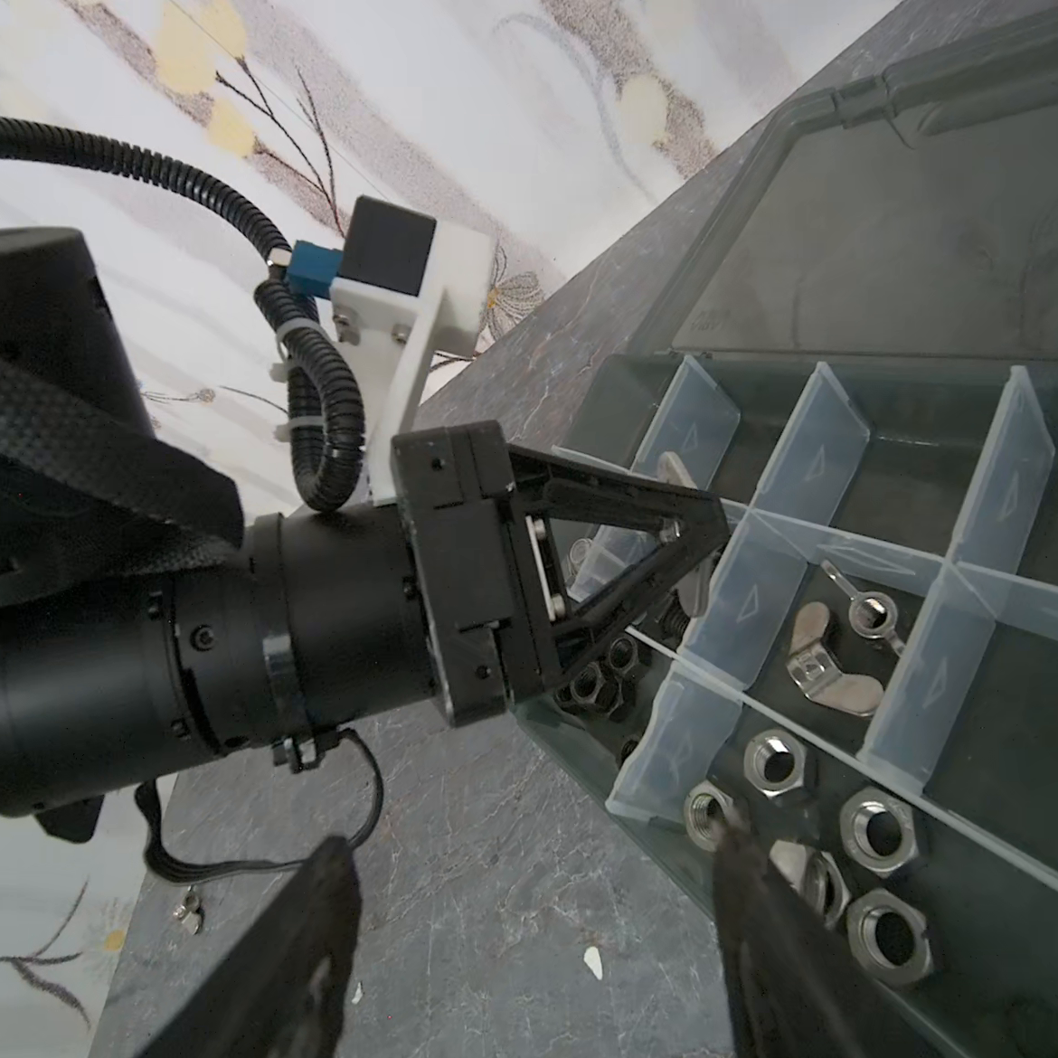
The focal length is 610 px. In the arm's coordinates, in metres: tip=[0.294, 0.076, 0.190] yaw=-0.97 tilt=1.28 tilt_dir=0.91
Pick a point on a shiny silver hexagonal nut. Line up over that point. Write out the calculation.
Shiny silver hexagonal nut: at (885, 924)
Spot straight below the gripper: (919, 953)
Error right in the picture ~ -0.009 m
Error up in the picture ~ 0.008 m
Picture right, in the arm's axes = (cos(yaw), sin(yaw)) = (cos(-0.97), sin(-0.97)) = (0.565, -0.825)
Picture up, in the arm's axes = (-sin(yaw), cos(yaw)) = (0.825, 0.565)
Move = error right * picture right + error up * picture up = -0.009 * (0.565, -0.825) + 0.008 * (0.825, 0.565) = (0.002, 0.012) m
Target = tip + move = (0.294, 0.076) + (0.002, 0.012) = (0.296, 0.088) m
Length of the move = sqrt(0.002**2 + 0.012**2) = 0.012 m
Lined up already (within 0.02 m)? 0.012 < 0.02, so yes
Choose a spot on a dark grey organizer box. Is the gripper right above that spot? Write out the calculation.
Dark grey organizer box: at (970, 386)
Spot straight below the gripper: (919, 953)
Error right in the picture ~ 0.085 m
Error up in the picture ~ 0.145 m
Picture right, in the arm's axes = (cos(yaw), sin(yaw)) = (cos(-0.97), sin(-0.97)) = (0.565, -0.825)
Picture up, in the arm's axes = (-sin(yaw), cos(yaw)) = (0.825, 0.565)
Move = error right * picture right + error up * picture up = 0.085 * (0.565, -0.825) + 0.145 * (0.825, 0.565) = (0.168, 0.012) m
Target = tip + move = (0.294, 0.076) + (0.168, 0.012) = (0.462, 0.088) m
Length of the move = sqrt(0.168**2 + 0.012**2) = 0.168 m
Lined up (within 0.02 m)? 0.168 >= 0.02, so no
